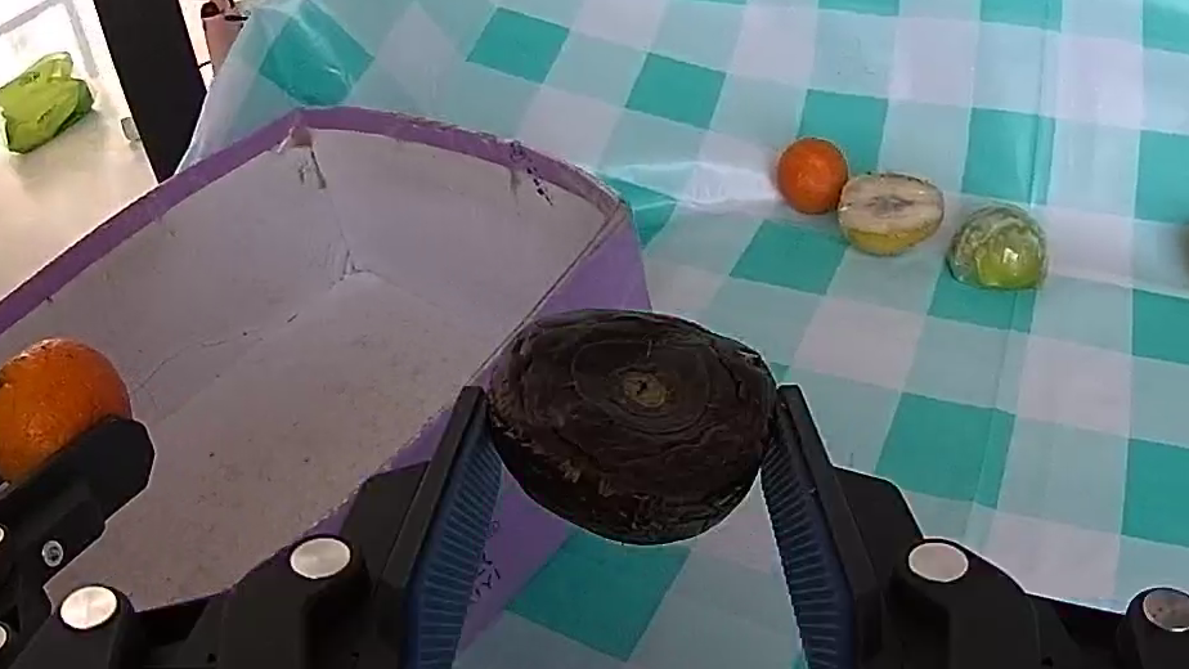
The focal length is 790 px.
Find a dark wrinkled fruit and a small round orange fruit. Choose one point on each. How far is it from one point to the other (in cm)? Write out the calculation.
Dark wrinkled fruit: at (629, 421), depth ≈ 10.7 cm
Small round orange fruit: at (58, 386), depth ≈ 13.1 cm
Gap in the image plane ≈ 12.0 cm
Depth gap = 13.1 − 10.7 = 2.4 cm
Straight-line distance = √(gap in the image plane² + depth gap²) = √(12.0² + 2.4²) = 12.2 cm
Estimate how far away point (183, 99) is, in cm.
52.3
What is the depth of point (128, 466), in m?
0.136
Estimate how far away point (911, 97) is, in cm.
49.4
